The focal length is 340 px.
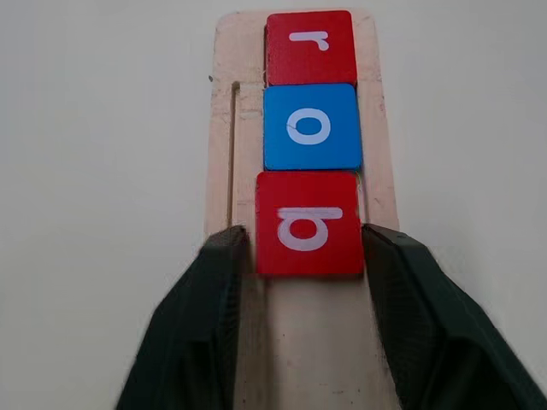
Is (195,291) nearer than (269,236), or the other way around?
(195,291)

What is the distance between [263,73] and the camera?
11.6 cm

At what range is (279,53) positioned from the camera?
112 mm

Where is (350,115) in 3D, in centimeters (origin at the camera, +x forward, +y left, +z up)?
(10.5, -2.5, 2.8)

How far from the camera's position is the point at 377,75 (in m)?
0.115

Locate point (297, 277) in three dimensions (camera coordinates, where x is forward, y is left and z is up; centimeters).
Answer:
(10.1, -0.9, -2.2)

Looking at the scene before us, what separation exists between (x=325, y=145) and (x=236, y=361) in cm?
6.6

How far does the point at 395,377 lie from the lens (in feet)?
0.262

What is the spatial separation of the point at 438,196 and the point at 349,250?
3.9 cm

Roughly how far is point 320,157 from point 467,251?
54mm

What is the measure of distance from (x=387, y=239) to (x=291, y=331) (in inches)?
1.48

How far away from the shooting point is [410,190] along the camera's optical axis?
0.367 feet

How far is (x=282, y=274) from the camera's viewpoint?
95mm

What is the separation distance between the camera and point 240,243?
95mm

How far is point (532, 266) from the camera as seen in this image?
4.03 inches

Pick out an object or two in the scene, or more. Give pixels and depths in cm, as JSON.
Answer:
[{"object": "wooden tray", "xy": [221, 128], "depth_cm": 11.1}]

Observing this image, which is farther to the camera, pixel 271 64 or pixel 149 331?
pixel 271 64
